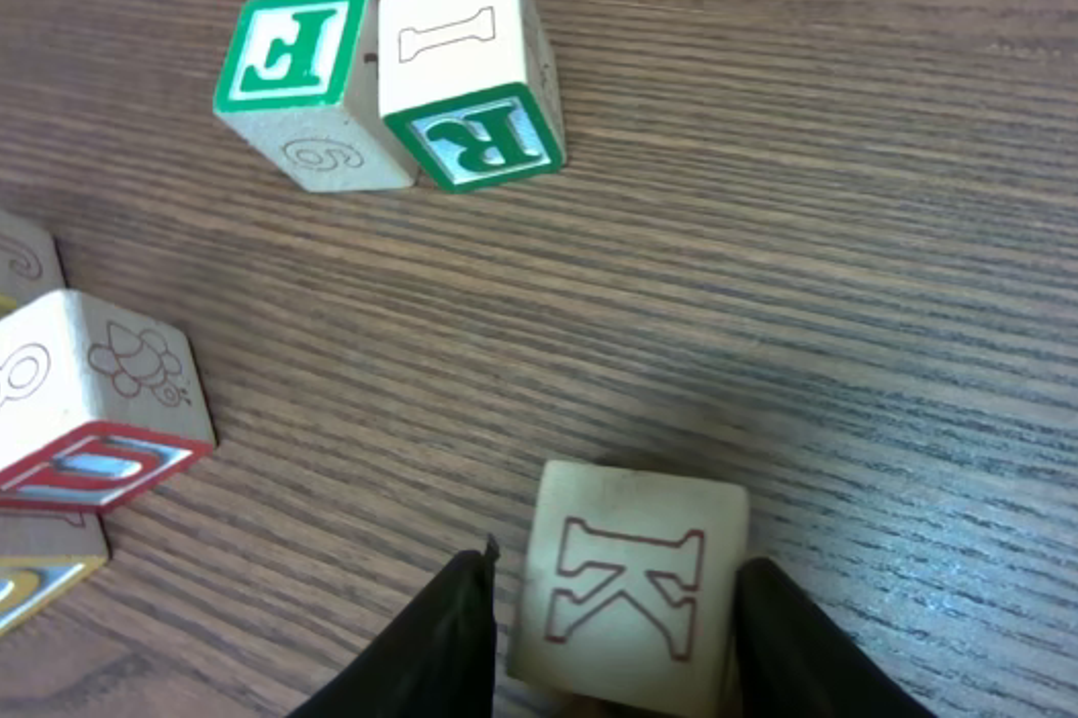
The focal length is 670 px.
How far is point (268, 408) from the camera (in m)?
0.144
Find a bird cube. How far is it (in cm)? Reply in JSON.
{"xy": [95, 408], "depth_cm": 11.8}
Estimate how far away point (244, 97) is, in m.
0.133
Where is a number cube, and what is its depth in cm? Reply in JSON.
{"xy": [46, 545], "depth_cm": 12.7}
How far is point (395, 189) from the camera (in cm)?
15.6
